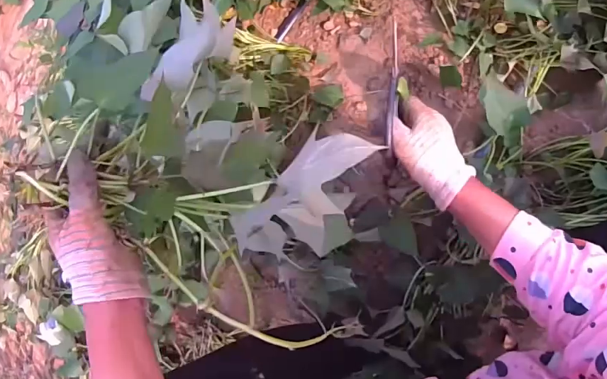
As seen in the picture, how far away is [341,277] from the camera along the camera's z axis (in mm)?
577

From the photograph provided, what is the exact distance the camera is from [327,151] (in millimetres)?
336

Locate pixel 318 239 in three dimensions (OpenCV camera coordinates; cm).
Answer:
(1.3, 4.3, 37.2)

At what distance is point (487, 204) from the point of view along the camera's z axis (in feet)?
1.32

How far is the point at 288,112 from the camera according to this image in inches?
31.25

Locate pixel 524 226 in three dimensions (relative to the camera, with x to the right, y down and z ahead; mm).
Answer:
(212, 34, 383)

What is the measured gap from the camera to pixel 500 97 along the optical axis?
491mm

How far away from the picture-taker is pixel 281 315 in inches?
32.42

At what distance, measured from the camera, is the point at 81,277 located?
290 millimetres

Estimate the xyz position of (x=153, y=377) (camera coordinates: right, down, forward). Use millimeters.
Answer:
(-133, 150, 327)

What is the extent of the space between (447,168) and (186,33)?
1.043 feet

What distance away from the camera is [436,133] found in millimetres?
440

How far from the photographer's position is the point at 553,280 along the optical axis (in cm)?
35.6
